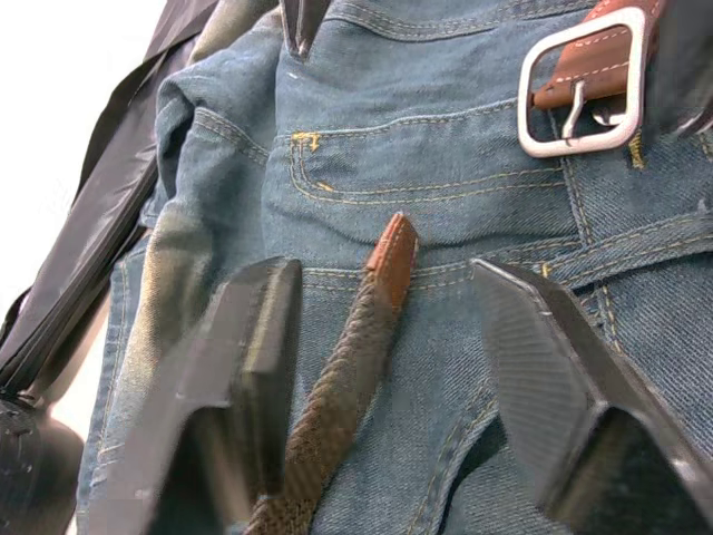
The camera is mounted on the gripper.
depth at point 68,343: 0.267 m
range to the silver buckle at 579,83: 0.126 m
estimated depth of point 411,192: 0.159 m
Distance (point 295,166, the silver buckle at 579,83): 0.110 m
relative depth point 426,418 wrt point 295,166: -0.061 m
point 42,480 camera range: 0.242 m
